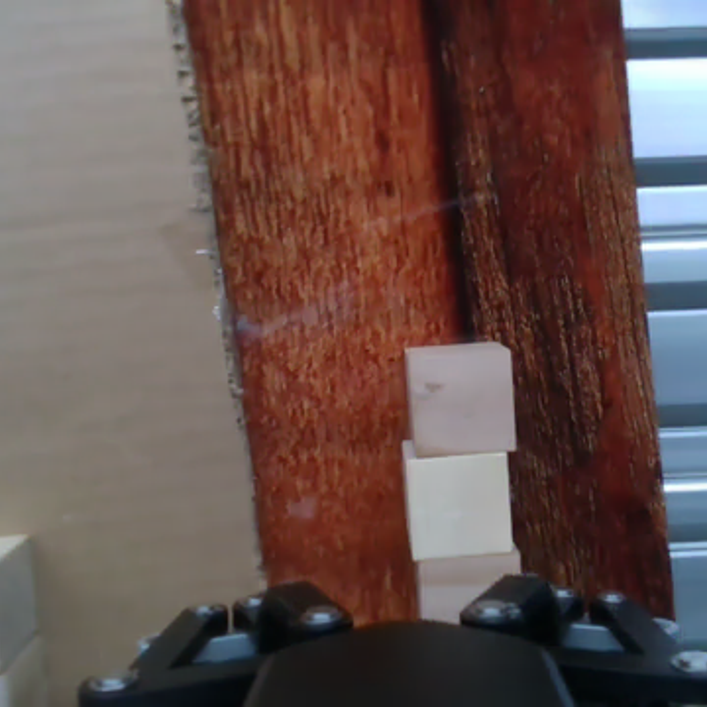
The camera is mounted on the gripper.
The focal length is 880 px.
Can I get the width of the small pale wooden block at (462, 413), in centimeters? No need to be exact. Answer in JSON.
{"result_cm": 3}

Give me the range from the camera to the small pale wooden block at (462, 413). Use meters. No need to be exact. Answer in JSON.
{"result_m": 0.26}

